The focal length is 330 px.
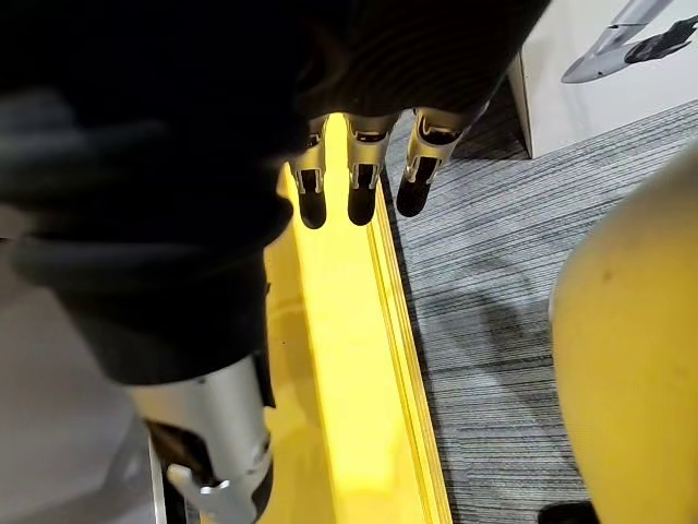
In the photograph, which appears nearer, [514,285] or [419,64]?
[419,64]

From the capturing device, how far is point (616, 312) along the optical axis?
0.448ft

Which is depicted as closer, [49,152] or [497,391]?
[49,152]

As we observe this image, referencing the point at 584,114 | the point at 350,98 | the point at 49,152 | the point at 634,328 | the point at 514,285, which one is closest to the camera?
the point at 49,152

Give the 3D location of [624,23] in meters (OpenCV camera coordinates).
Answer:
(0.190, -0.167, 0.216)

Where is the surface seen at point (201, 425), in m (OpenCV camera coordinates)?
(-0.030, 0.032, 0.070)

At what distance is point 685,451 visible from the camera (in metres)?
0.113

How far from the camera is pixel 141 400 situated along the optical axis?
0.066 metres

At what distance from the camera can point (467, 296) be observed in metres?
0.541

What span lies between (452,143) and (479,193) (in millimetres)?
463

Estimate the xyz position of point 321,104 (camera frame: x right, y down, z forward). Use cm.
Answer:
(-0.4, -3.3, 6.4)

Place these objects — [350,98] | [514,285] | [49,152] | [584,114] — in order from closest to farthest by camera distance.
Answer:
[49,152] → [350,98] → [584,114] → [514,285]

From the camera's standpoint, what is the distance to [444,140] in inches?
4.34

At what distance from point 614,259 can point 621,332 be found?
0.031 meters

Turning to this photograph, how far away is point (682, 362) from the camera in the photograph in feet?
0.371

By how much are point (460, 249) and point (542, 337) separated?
17.7 cm

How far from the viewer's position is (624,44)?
0.239 metres

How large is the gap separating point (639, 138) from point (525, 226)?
0.546 ft

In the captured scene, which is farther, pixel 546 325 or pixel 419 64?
pixel 546 325

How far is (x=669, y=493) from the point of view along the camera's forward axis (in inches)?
4.69

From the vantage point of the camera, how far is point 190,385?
0.065 m

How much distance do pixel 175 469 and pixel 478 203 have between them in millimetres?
546

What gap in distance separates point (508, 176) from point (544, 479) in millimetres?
454
